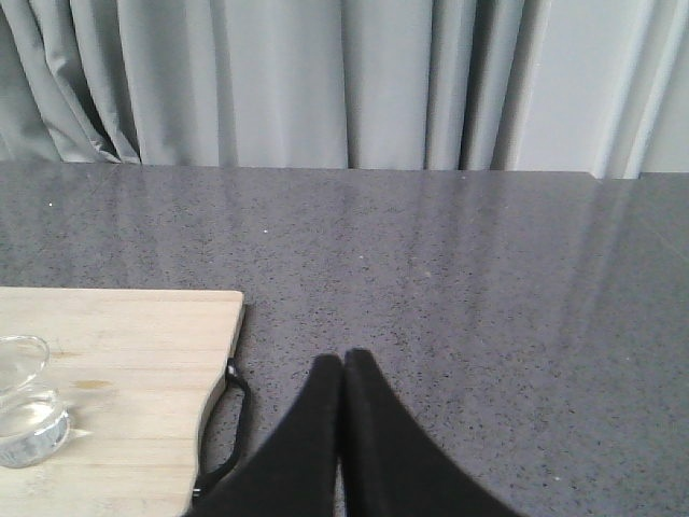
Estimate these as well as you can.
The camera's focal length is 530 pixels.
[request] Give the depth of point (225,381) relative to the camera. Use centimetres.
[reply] Estimated at 38.3 centimetres.
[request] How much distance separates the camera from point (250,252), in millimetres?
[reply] 554 millimetres.
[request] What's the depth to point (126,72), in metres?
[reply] Looks like 0.685 metres.
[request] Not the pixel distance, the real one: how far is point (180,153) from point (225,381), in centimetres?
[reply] Just about 46.9 centimetres.
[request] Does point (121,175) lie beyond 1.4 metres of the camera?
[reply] nope
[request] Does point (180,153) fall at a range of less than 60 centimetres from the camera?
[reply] nope
